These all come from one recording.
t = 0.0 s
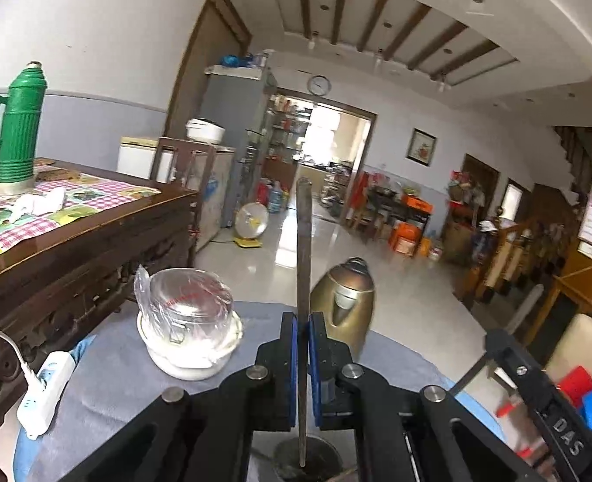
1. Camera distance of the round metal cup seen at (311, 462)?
0.8 ft
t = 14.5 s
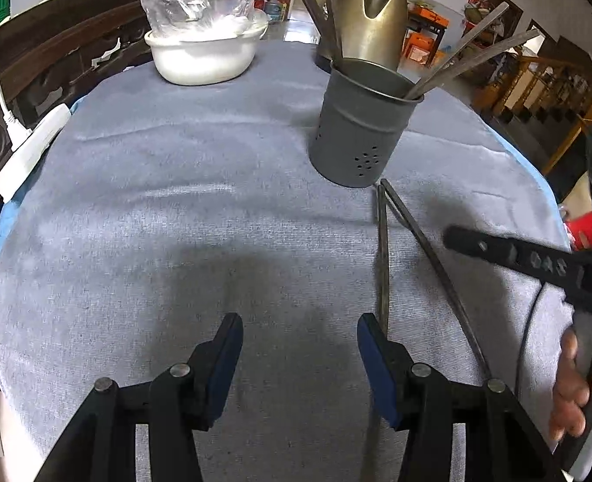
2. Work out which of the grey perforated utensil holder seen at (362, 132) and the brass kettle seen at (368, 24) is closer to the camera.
the grey perforated utensil holder
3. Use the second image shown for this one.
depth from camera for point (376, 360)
0.3 ft
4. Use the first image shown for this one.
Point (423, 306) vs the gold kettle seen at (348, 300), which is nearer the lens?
the gold kettle seen at (348, 300)
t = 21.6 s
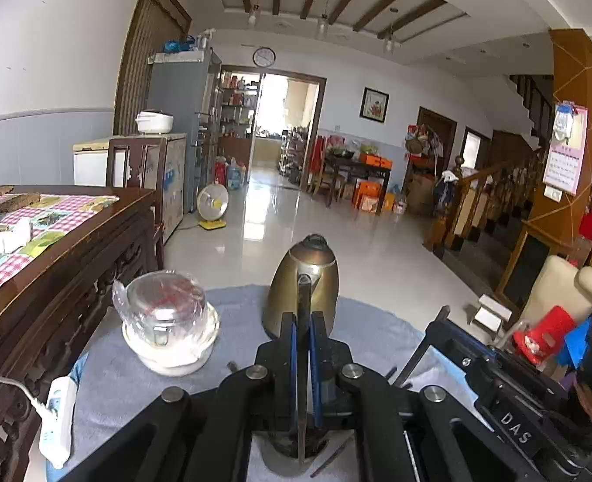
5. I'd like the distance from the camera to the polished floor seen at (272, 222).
10.0 ft
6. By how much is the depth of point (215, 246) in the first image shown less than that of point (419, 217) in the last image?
7.0 ft
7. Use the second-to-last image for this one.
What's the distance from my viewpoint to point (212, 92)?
1.0 ft
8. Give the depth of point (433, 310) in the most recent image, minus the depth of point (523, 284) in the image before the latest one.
5.4 ft
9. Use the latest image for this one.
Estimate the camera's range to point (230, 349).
1.7 ft
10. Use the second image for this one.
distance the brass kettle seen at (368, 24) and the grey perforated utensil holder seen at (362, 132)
1.0 ft
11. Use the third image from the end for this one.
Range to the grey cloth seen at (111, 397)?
1.0 ft
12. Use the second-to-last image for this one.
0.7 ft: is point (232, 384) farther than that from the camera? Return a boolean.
false
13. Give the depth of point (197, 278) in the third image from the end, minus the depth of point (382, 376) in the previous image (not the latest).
1.1 ft
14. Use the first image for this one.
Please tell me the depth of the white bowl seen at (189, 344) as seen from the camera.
1.2 ft
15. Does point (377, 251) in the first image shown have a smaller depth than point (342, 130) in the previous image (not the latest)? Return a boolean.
false
